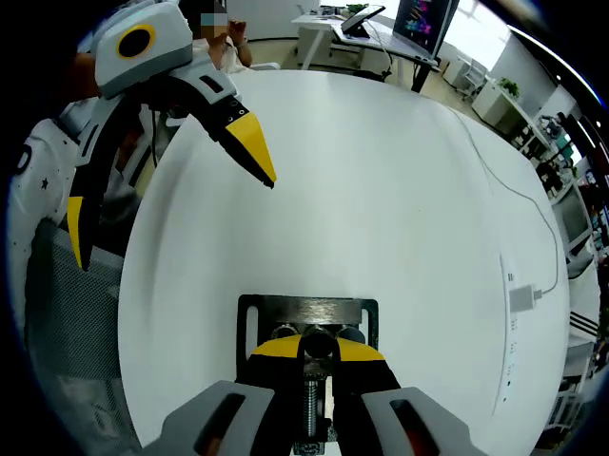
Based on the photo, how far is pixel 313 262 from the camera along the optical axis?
20.3 cm

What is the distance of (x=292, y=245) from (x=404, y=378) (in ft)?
0.633

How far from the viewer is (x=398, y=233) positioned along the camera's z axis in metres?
0.223

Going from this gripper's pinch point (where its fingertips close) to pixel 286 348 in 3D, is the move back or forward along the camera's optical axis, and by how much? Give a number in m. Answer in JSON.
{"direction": "back", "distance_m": 0.040}

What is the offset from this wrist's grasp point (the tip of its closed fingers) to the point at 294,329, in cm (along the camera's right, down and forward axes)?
(-1.7, 0.3, 1.2)

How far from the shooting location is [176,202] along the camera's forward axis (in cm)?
21.3

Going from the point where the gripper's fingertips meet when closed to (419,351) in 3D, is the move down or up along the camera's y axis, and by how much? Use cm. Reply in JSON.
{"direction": "down", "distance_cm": 6.0}

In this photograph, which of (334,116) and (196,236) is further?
(334,116)

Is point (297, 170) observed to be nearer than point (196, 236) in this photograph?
No

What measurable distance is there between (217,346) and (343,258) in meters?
0.158

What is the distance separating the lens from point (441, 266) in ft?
0.697

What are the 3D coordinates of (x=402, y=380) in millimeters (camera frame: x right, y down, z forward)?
(98, 151, 164)

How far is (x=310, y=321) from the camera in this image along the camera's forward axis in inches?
5.57

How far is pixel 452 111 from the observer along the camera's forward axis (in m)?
0.369

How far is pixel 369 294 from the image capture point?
0.196m

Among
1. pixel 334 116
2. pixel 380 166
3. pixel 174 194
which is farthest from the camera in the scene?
pixel 334 116

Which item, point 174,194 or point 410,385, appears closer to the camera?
point 410,385

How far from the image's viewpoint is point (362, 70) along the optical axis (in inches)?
48.45

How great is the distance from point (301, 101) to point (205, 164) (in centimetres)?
20.3

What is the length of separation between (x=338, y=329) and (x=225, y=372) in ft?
0.412

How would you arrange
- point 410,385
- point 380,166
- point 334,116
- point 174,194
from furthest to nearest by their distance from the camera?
point 334,116 > point 380,166 > point 174,194 > point 410,385

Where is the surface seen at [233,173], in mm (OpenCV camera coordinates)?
(-100, -86, 233)

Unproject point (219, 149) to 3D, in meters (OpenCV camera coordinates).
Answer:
(-0.133, -0.131, 0.246)

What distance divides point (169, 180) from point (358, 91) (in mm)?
389

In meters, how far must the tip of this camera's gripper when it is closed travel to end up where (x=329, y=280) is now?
0.077

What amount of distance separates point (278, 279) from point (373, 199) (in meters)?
0.146

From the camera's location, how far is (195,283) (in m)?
0.184
